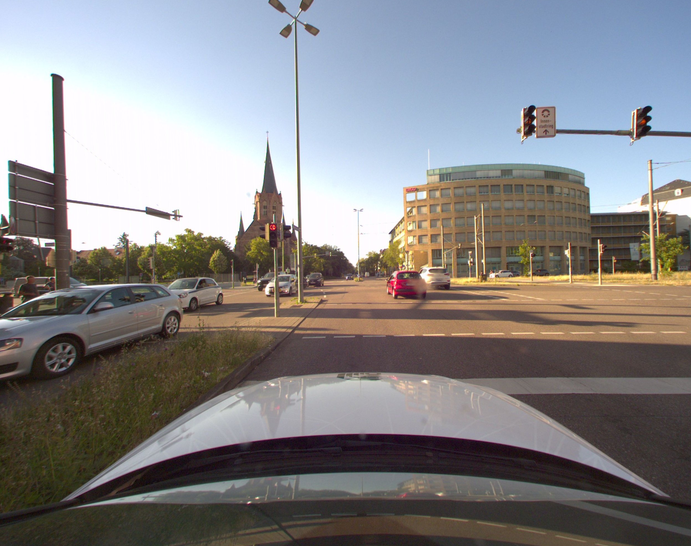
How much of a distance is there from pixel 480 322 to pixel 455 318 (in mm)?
885

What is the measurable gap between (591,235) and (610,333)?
86089 mm

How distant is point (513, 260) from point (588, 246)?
24.5 m

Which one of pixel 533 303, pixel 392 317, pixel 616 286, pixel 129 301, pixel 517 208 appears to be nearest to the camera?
pixel 129 301

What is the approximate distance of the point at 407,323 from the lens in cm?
756

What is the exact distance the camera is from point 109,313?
543cm

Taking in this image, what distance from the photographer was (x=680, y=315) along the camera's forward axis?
25.7 ft

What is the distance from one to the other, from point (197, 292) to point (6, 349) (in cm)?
910

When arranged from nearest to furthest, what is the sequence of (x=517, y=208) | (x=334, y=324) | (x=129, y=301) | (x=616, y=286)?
(x=129, y=301) < (x=334, y=324) < (x=616, y=286) < (x=517, y=208)

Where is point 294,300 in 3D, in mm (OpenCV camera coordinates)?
(-2612, 1422, 14060)

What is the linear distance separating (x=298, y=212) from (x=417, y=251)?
65.3 metres

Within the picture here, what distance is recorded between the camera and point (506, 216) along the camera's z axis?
196 feet

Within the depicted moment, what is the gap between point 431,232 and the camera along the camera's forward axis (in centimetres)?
6282

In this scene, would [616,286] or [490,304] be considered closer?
[490,304]

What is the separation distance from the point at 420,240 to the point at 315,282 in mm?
41125

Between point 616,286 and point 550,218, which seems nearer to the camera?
point 616,286

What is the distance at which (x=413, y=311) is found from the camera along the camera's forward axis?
9589 millimetres

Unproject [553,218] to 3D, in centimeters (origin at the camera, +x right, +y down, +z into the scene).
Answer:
(4868, -1242, 6104)

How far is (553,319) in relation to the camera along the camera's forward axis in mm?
7589

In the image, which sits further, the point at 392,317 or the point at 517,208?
the point at 517,208

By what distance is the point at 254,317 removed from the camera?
378 inches

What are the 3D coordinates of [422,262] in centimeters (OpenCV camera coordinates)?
(2155, -300, 7452)

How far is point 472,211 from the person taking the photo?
2373 inches
